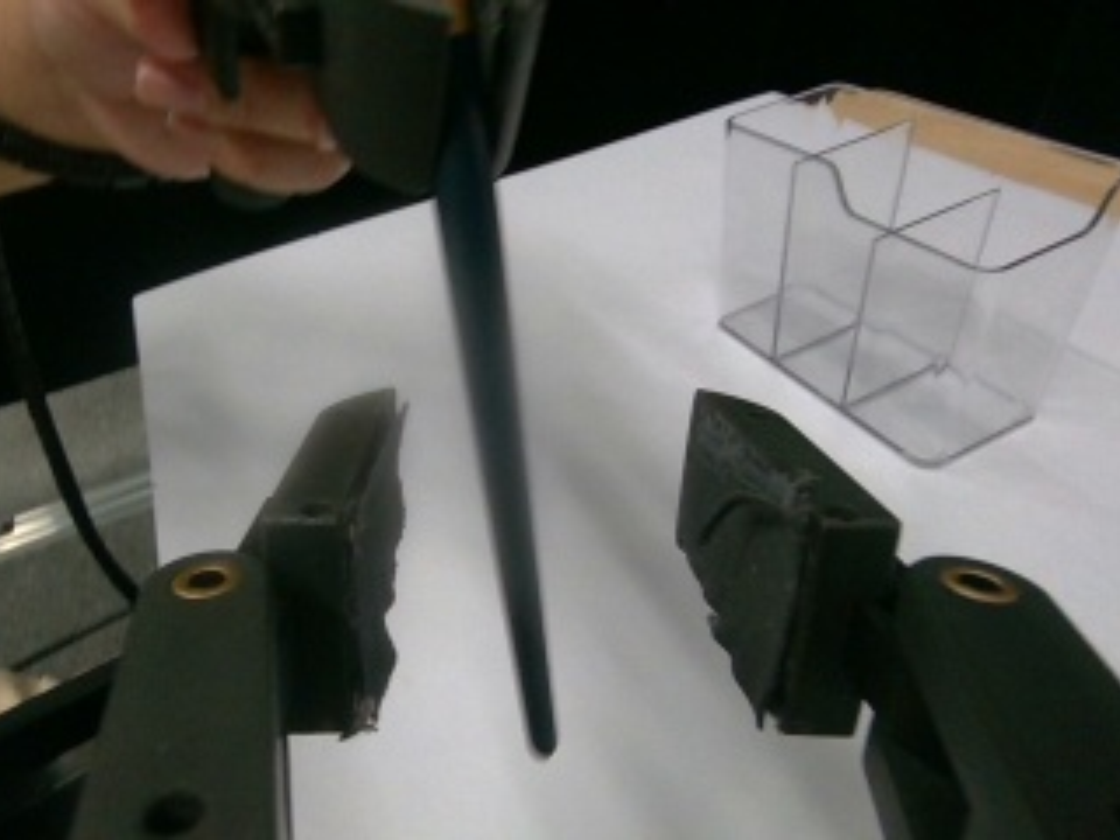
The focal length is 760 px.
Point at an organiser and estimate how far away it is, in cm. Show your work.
Location: (918, 232)
Opposite edges: (852, 413), (944, 108)
Span in pixels = √((944 - 852)² + (413 - 108)²) = 319 px
Actual span ≈ 12.3 cm
Distance = focal length × actual span / span in pixels = 760 × 12.3 / 319 = 29.3 cm
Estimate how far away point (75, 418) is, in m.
1.634
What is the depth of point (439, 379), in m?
0.380
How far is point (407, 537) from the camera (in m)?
0.304
